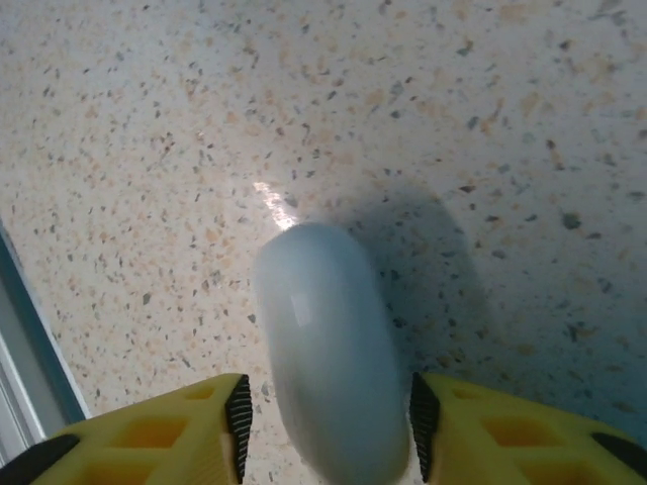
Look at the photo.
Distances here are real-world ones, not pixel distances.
dist the spot at (353, 267) to the spot at (85, 62)?
13.9 centimeters
31 centimeters — is the spot at (129, 17) closer than that to the camera? Answer yes or no.
Yes
The spot at (85, 62) is how far from the camera?
15.3 centimeters
For this image, determine the depth of the spot at (223, 294).
13.0 centimeters
